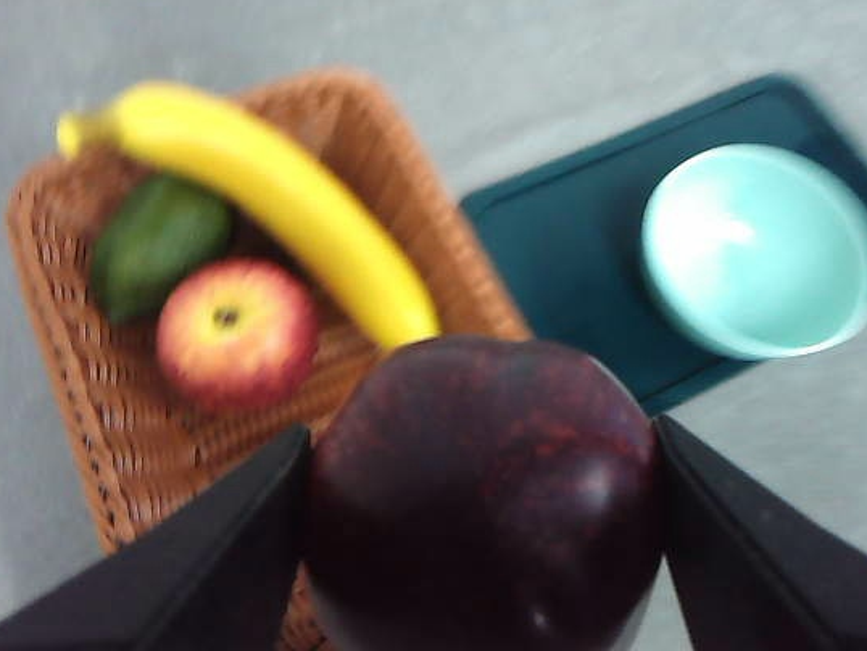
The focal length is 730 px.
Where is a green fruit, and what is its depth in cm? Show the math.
Pixel: (155, 240)
Edges: (96, 295), (211, 193)
Size in the image = √((211 − 96)² + (295 − 193)²) = 154 px
Actual size ≈ 7.3 cm
Depth = focal length × actual size / size in the image = 730 × 7.3 / 154 = 34.6 cm
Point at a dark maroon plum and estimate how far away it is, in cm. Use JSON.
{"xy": [484, 490], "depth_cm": 9.3}
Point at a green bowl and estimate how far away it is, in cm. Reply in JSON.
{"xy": [763, 253], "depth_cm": 43.7}
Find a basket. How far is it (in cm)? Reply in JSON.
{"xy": [136, 427], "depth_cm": 33.1}
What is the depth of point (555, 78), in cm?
48.6
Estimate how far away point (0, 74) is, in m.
0.446
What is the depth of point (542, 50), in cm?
49.5
